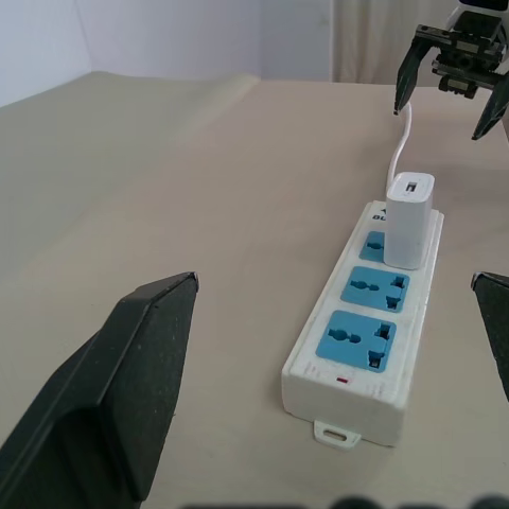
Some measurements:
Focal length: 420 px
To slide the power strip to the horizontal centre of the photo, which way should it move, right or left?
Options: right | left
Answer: left
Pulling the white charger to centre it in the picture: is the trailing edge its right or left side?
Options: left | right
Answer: right
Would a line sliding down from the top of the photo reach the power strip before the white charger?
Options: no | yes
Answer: no
